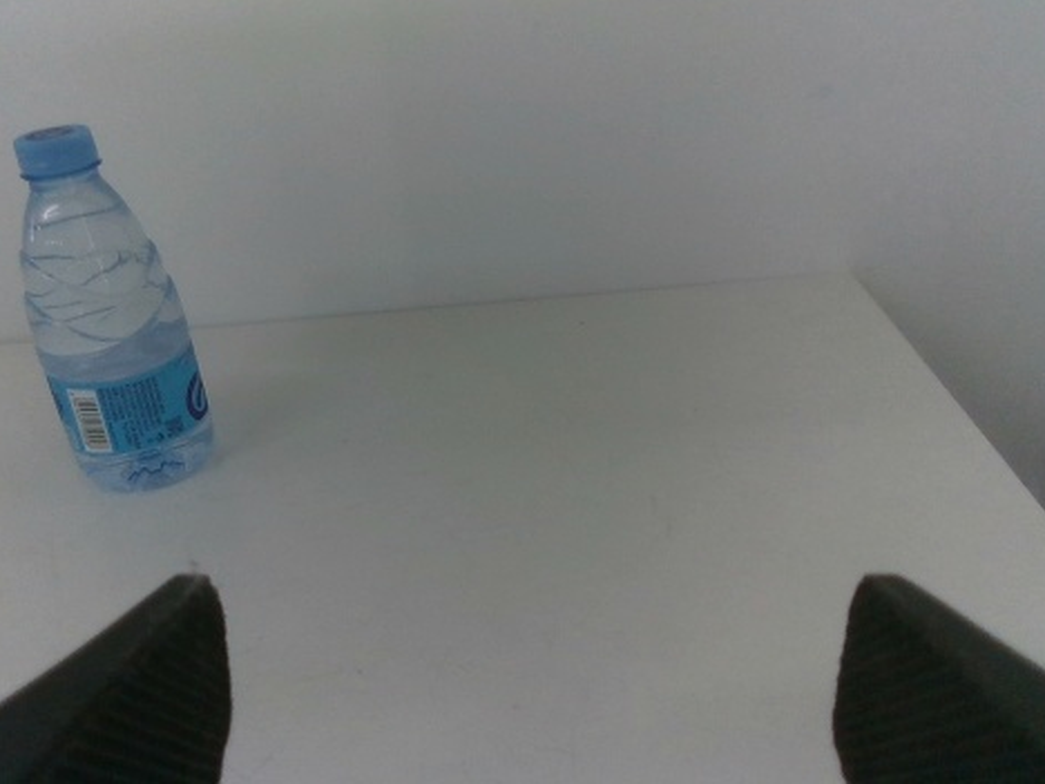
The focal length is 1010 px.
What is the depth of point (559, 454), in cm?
47.5
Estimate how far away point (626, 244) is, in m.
0.625
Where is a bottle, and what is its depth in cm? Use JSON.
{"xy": [101, 293], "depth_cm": 43.9}
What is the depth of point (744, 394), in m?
0.512
